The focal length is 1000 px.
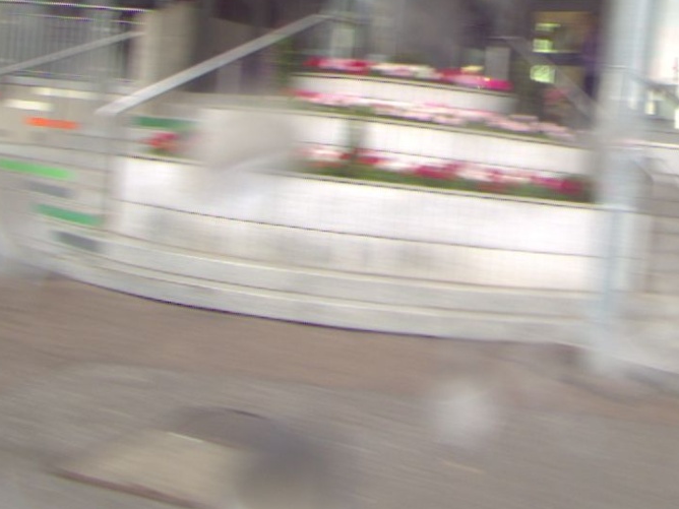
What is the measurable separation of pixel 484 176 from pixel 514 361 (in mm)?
1995

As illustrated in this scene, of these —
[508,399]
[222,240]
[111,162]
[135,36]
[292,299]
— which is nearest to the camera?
[508,399]

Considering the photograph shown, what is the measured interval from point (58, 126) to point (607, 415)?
9574 mm

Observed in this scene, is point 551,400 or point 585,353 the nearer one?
point 551,400

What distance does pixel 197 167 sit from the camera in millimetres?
9102

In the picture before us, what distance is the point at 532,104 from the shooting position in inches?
377

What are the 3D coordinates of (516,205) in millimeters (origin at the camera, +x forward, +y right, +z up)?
(8428, 1521, 401)

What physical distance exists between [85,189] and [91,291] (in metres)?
2.76

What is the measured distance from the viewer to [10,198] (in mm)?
11716

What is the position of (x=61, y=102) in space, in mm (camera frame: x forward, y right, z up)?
(13968, -3585, 1943)

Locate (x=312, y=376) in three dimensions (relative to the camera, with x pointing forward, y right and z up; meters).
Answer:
(6.68, -0.15, -0.77)

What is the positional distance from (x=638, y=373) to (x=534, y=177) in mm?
2310

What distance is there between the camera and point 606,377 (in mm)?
7164

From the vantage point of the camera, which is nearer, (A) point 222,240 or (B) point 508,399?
(B) point 508,399

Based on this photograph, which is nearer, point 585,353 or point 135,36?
point 585,353

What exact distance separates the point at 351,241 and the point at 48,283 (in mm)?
2587

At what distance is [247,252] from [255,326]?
42.6 inches

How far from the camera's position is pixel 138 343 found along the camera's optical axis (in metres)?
7.24

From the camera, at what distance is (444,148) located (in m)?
9.07

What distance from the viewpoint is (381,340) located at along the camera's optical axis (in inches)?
303

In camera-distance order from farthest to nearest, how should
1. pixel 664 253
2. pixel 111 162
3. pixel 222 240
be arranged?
pixel 111 162 > pixel 664 253 > pixel 222 240

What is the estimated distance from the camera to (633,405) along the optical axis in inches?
263

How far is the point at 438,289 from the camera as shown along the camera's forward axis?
8276 mm
